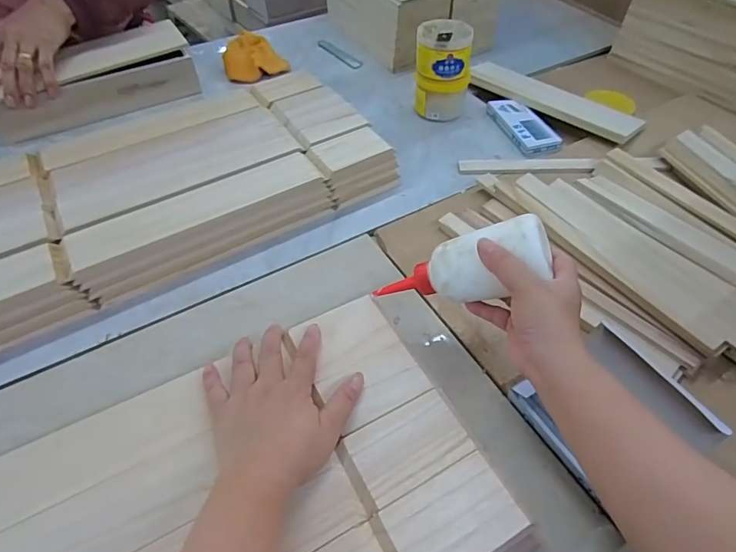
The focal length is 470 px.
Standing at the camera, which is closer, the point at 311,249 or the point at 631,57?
the point at 311,249

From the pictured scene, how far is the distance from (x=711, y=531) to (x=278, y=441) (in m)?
0.24

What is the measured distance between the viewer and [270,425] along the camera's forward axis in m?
0.32

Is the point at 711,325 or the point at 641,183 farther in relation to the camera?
the point at 641,183

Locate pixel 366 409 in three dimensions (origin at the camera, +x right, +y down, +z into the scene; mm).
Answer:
(-1, 106, 371)

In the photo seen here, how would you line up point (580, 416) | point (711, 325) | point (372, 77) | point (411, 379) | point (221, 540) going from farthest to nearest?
point (372, 77) → point (711, 325) → point (411, 379) → point (580, 416) → point (221, 540)

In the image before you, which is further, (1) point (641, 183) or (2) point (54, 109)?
(2) point (54, 109)

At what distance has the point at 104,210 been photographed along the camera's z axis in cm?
51.6

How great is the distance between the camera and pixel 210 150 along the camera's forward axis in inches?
22.96

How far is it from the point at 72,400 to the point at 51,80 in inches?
19.32

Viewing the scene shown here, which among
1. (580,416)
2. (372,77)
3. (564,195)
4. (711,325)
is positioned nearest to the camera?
(580,416)

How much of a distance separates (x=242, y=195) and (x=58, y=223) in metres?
0.19

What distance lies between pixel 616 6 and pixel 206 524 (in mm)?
1234

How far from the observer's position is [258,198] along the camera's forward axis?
527mm

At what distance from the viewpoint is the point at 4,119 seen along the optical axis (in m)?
0.66

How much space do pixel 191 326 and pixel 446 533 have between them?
0.31m

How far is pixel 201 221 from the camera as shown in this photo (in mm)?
501

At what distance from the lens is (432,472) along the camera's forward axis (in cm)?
33.0

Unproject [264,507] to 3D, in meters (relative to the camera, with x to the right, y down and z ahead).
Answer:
(-0.061, 0.136, 0.274)

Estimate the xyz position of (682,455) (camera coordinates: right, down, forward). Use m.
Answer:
(0.174, 0.099, 0.254)

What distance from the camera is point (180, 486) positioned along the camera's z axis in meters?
0.35

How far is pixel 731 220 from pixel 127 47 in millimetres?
865

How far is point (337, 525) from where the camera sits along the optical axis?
0.31 meters
